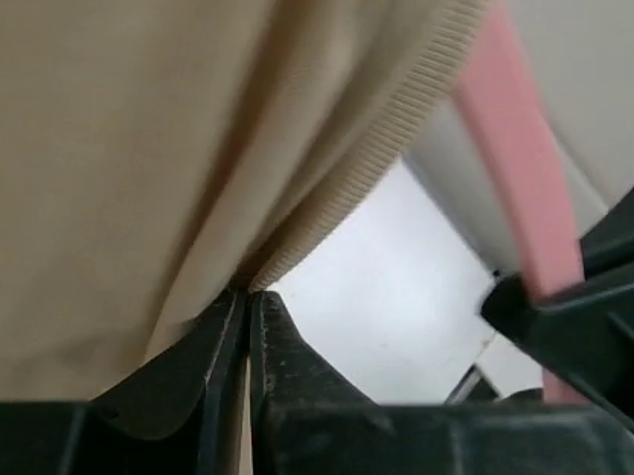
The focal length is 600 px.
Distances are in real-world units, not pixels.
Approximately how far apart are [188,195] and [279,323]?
4.8 cm

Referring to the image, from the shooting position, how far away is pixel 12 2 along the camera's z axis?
0.149 m

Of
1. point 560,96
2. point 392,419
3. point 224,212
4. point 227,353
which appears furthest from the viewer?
point 560,96

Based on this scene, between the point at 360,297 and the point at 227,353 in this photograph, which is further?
the point at 360,297

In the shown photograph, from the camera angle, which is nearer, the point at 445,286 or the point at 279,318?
the point at 279,318

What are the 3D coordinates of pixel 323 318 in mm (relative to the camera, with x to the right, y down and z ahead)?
(6, 80, 588)

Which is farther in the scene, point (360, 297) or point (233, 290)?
point (360, 297)

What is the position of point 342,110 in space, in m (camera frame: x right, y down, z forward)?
(0.005, -0.027, 0.126)

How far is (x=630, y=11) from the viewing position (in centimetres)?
61.7

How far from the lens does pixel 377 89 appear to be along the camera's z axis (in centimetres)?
11.8

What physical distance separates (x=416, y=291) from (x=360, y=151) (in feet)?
1.856

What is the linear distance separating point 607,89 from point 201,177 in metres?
0.628

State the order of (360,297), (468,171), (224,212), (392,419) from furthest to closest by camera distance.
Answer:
(468,171), (360,297), (224,212), (392,419)

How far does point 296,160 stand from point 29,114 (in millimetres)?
74

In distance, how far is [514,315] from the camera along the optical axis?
178 millimetres

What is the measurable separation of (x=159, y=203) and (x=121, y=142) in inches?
0.74

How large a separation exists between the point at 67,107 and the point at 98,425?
0.130m

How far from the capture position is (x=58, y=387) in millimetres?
162

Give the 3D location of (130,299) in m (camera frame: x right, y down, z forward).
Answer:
(-0.049, 0.016, 0.153)

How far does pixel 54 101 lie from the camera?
0.490 feet

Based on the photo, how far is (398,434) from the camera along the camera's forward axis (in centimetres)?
3.3

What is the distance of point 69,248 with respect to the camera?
0.151 m

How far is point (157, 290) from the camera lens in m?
0.153
